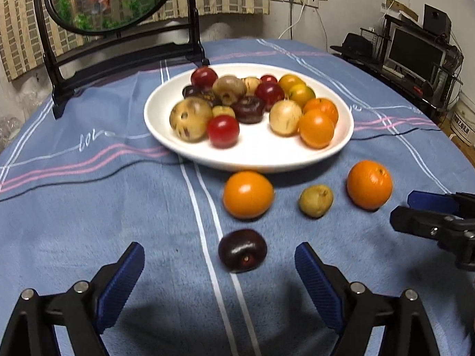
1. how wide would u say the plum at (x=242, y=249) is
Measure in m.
Roughly 0.032 m
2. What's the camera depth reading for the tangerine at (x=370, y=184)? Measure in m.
Roughly 0.143 m
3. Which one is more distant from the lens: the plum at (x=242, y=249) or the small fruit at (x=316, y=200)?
The small fruit
